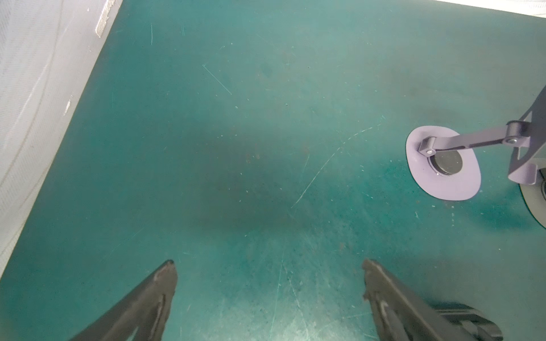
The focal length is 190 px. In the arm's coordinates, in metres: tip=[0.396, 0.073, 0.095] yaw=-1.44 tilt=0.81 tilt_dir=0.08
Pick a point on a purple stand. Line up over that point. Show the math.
Purple stand: pixel (457, 187)
Going straight down, the gripper lands at: (262, 257)
Gap right in the picture ≈ 0.212 m
Gap up in the picture ≈ 0.063 m
Picture right, in the arm's axes = (cos(yaw), sin(yaw)) = (cos(-1.44), sin(-1.44)) = (0.130, -0.991)
Picture up, in the arm's axes = (-sin(yaw), cos(yaw)) = (0.991, 0.130)
Move = gap right × picture right + gap up × picture up = 0.212 × (0.130, -0.991) + 0.063 × (0.991, 0.130) = (0.090, -0.202) m
New position = tip + move = (0.396, 0.073) + (0.090, -0.202) = (0.486, -0.129) m
Distance to move = √(0.090² + (-0.202)²) = 0.221 m
Lined up to begin with (within 0.02 m)? 0.221 ≥ 0.02, so no
